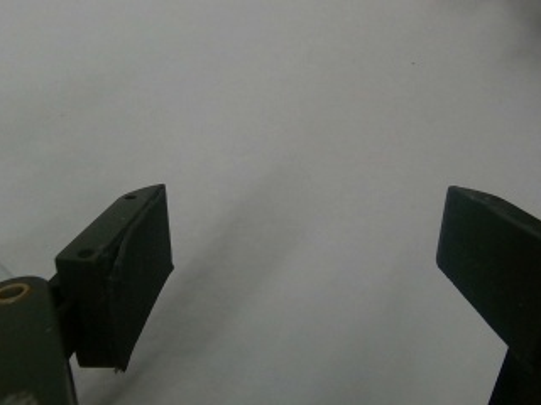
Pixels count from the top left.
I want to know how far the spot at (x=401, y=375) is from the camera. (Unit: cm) 14.7cm
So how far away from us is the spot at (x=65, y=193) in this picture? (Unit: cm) 14.2cm
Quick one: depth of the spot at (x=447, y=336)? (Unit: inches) 6.3in
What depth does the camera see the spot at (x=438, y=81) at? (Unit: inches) 8.7in
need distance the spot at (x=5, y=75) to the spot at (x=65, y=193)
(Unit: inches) 2.4in
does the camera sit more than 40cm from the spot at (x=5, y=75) no
